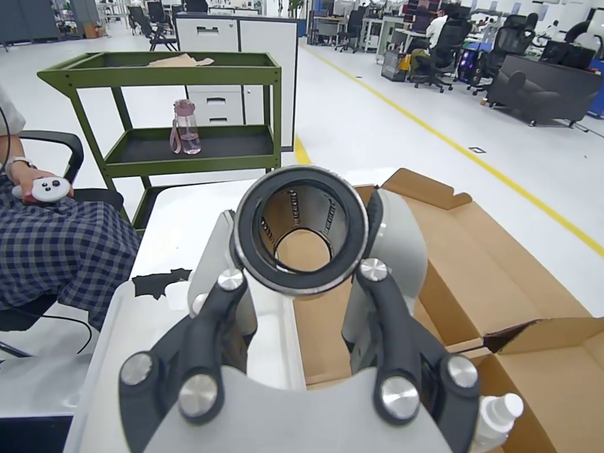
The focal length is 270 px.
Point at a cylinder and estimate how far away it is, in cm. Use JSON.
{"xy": [354, 229], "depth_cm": 10.4}
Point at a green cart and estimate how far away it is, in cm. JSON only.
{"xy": [184, 71], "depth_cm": 80.8}
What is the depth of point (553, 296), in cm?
41.8
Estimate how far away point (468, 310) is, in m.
0.323
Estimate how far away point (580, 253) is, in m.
1.367
